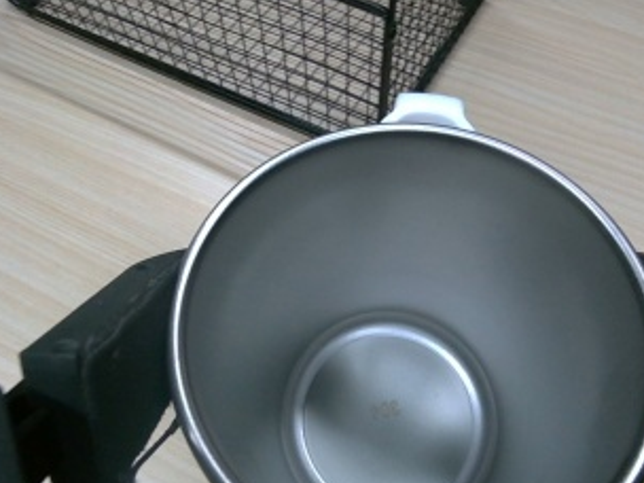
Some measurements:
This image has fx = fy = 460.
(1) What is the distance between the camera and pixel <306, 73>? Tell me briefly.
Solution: Estimated at 32.1cm.
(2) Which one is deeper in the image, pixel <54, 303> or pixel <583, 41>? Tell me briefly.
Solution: Pixel <583, 41>.
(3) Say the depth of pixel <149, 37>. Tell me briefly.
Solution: Looks like 34.6cm.
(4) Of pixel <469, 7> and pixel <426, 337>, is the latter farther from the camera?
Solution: No
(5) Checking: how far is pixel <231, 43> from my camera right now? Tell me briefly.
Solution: The depth is 33.8cm.
